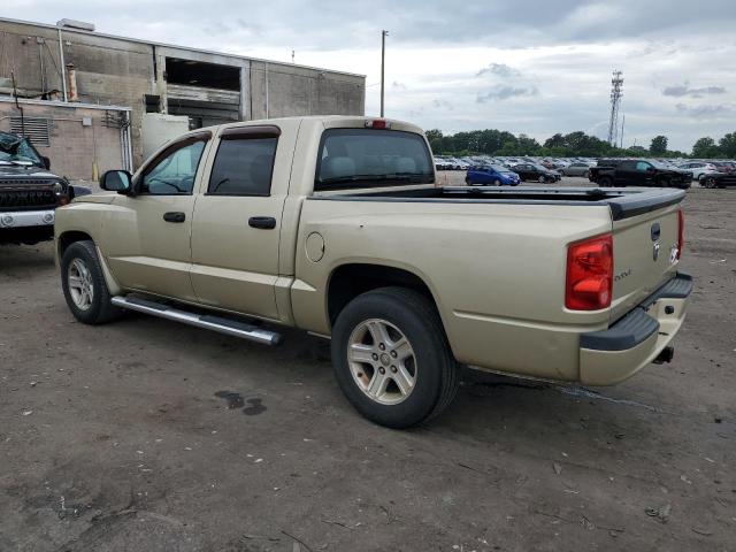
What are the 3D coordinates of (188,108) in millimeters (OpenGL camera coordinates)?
(-13513, 12563, -46000)

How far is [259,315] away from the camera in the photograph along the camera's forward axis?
169 inches

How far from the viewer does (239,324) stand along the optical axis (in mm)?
4375

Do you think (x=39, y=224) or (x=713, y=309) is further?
(x=39, y=224)

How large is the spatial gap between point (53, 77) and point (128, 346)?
118ft

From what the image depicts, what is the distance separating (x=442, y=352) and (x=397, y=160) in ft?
6.44

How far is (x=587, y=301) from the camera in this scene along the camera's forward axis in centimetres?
285

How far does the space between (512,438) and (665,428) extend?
0.98 meters

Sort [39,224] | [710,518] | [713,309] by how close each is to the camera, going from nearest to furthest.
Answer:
[710,518] → [713,309] → [39,224]

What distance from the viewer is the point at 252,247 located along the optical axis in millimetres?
4145

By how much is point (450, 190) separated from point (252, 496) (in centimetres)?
309

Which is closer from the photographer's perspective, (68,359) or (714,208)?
(68,359)

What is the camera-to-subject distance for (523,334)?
301 centimetres

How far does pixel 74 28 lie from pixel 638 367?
41.1 m

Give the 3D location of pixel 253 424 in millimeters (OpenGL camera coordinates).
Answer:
(-699, -910, -3742)

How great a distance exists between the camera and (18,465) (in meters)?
3.20

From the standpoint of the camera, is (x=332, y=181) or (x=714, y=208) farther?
(x=714, y=208)

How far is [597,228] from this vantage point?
2812 millimetres

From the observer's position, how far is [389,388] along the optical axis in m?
3.76

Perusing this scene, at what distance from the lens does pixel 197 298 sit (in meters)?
4.71

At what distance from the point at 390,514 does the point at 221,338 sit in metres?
3.10

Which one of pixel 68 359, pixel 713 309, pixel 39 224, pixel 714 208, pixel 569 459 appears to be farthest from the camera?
pixel 714 208

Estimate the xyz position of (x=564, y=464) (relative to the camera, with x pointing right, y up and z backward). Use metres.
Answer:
(1.06, -1.01, -3.30)
